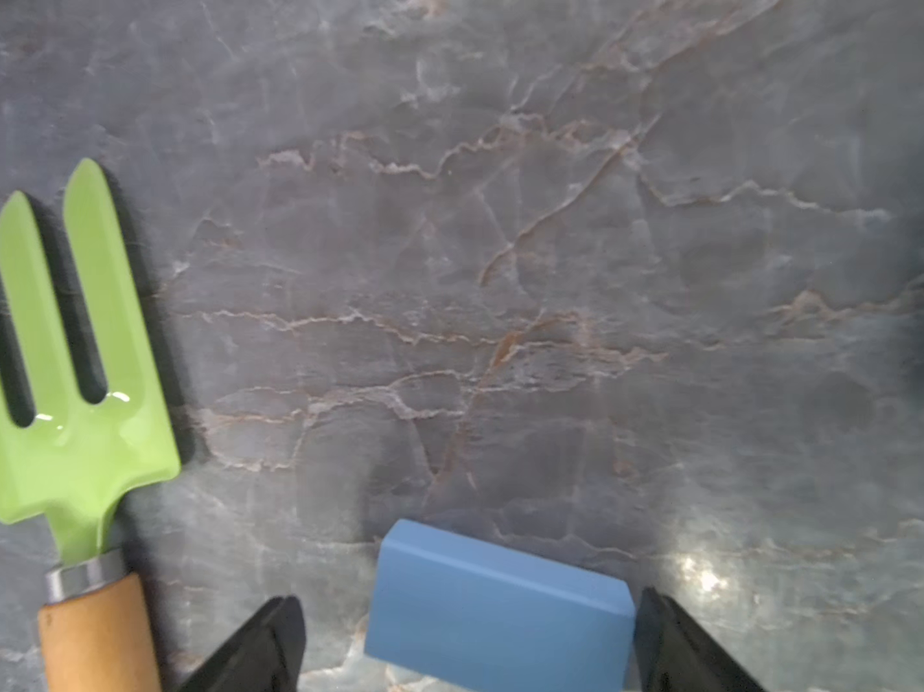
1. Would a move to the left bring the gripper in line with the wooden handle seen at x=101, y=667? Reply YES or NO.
YES.
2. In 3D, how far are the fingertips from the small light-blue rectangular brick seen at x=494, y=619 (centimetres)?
Approx. 0.9 centimetres.
